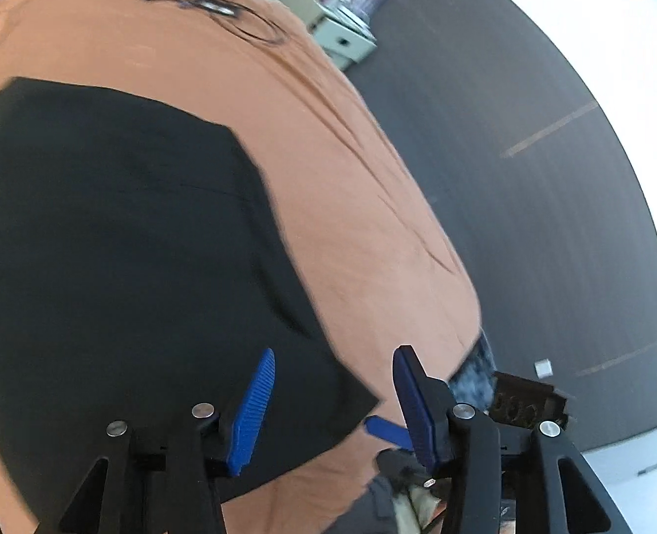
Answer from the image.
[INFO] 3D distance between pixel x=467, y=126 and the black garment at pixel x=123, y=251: 138.1 cm
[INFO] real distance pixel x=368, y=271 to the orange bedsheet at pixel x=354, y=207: 10.3 cm
